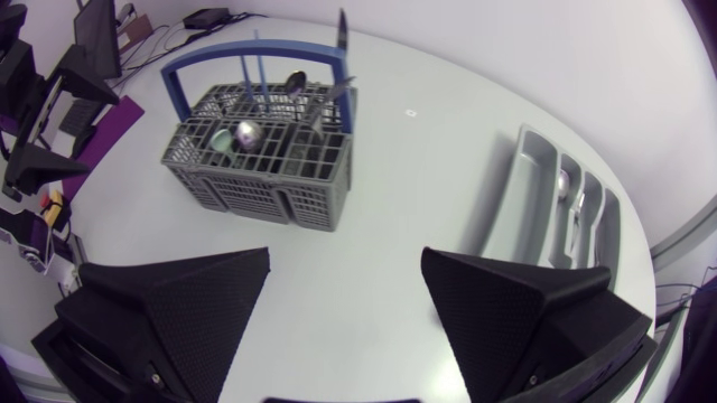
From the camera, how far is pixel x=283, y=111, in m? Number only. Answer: 0.285
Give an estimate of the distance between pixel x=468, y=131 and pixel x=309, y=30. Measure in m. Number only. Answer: 0.558
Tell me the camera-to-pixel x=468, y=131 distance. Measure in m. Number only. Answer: 0.428
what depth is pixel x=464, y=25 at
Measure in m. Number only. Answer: 0.475
